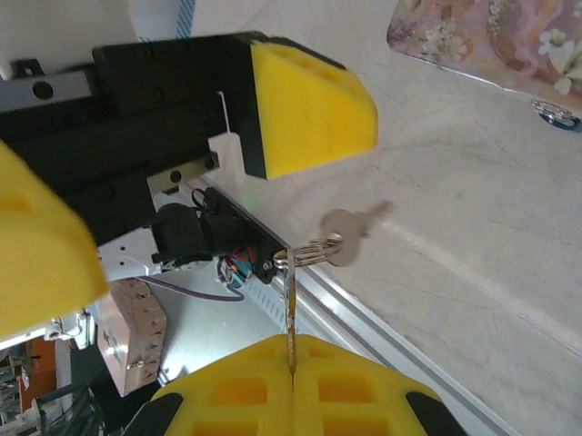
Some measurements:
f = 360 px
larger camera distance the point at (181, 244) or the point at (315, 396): the point at (181, 244)
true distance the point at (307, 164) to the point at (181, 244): 34.8 cm
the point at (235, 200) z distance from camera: 57.1 cm
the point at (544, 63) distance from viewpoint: 20.1 cm
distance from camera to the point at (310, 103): 13.5 cm
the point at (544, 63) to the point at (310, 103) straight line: 15.9 cm
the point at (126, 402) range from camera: 286.0 cm
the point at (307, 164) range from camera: 14.9 cm
